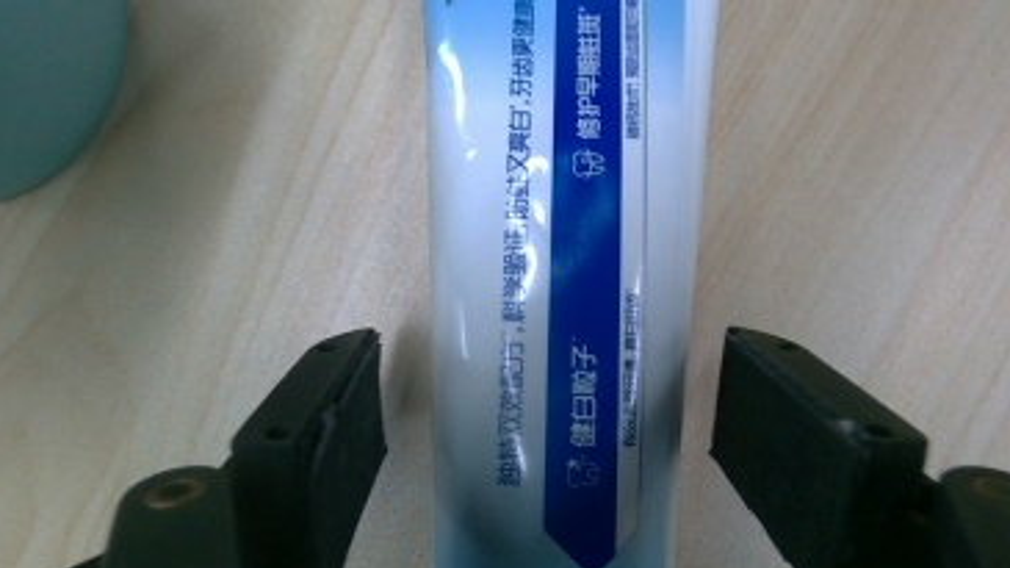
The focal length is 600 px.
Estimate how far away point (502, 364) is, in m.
0.091
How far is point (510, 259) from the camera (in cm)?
9.2
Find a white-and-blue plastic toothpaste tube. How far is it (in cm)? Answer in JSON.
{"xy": [571, 78], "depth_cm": 9.2}
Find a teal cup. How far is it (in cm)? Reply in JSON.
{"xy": [15, 62], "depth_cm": 9.3}
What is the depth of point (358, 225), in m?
0.118
